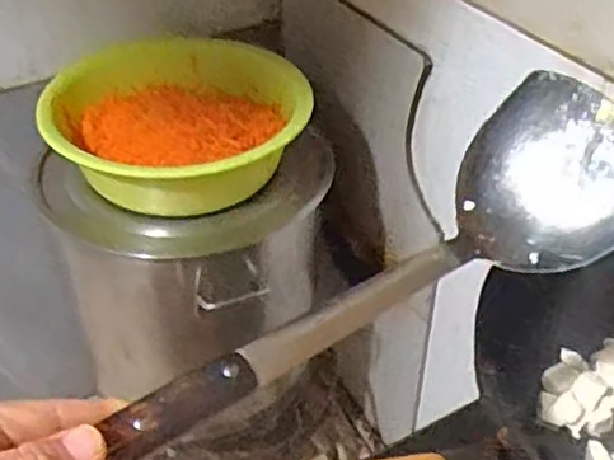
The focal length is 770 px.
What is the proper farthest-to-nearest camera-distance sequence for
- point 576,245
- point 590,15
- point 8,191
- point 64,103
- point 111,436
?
point 8,191 > point 64,103 > point 590,15 > point 576,245 > point 111,436

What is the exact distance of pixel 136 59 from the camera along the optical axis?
120.5cm

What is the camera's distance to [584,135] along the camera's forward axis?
0.392 m

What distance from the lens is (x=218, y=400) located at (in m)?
0.308

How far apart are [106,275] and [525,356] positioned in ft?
2.395

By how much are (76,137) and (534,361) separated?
29.81 inches

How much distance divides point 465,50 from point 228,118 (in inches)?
13.59

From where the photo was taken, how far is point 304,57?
1.473 meters

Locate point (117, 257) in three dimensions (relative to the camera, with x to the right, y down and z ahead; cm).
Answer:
(-28.1, 4.1, 113.5)

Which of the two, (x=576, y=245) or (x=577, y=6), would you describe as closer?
(x=576, y=245)

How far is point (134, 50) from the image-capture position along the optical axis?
1208 mm

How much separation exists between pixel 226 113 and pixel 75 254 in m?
0.312

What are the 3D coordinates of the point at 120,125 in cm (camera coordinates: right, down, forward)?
(-27.2, -15.2, 112.8)

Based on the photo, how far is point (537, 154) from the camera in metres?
0.399

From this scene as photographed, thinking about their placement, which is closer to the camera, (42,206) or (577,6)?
(577,6)

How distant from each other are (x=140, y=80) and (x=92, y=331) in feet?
1.302

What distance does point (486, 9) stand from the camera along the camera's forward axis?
1.014 m

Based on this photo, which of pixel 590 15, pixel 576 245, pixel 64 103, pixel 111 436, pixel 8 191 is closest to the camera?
pixel 111 436

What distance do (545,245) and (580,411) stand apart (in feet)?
0.644

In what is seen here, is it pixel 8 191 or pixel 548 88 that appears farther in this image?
pixel 8 191

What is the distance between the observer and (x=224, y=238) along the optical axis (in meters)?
1.116

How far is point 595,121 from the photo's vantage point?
1.281 feet

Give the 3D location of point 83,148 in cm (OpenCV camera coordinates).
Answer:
(-32.0, -11.6, 110.5)
